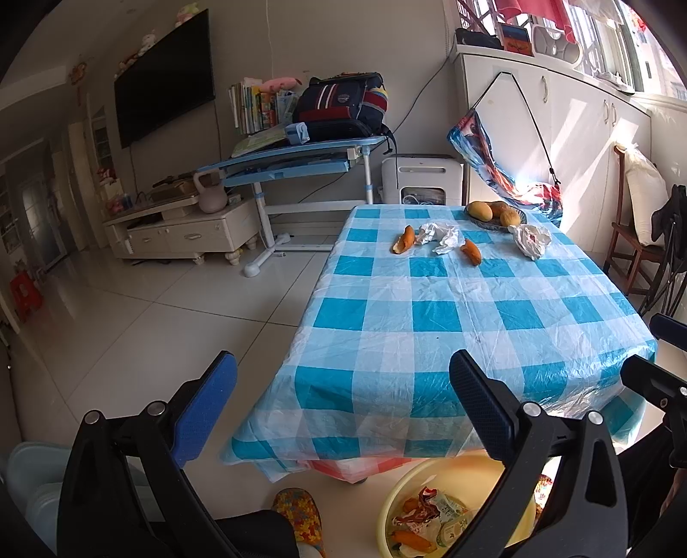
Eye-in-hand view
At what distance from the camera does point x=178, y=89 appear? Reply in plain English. Depth: 1.134m.
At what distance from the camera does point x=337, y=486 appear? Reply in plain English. Depth: 0.443m.
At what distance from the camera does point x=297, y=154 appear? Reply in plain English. Depth: 0.915m.
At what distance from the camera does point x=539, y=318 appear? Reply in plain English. Depth: 0.246m.
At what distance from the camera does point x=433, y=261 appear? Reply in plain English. Depth: 0.384m.
